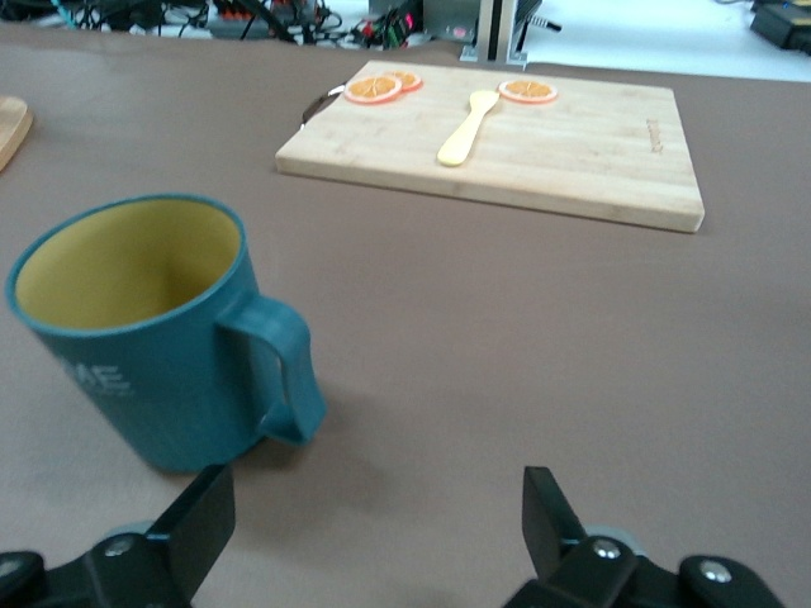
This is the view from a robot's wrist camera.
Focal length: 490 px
Q1. Align with the yellow fork at (x=466, y=126): left or right?
A1. Right

Q2. Give the depth of the yellow fork at (x=466, y=126) relative to the camera. No need to be exact. Say it as you would aloud.
A2. Forty-two centimetres

Q3. Is it an upward or downward move in the gripper's image to point at the yellow fork at (x=466, y=126)?
A3. Up

